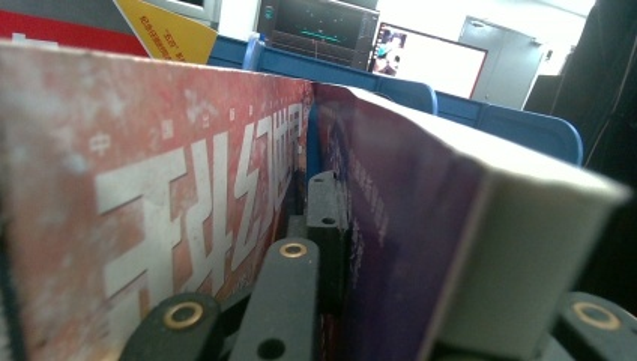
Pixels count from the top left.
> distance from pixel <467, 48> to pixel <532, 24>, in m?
approx 3.71 m
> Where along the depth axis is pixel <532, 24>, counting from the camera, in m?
About 4.44 m from the camera.
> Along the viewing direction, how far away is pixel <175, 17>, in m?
It's roughly 0.15 m from the lens.
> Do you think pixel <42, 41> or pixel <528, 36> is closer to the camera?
The closer one is pixel <42, 41>.
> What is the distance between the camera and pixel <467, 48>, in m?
Depth: 1.75 m.
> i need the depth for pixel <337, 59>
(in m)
It's about 1.73 m away.
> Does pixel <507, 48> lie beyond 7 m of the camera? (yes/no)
No
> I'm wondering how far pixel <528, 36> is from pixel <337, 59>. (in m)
4.18 m or so.
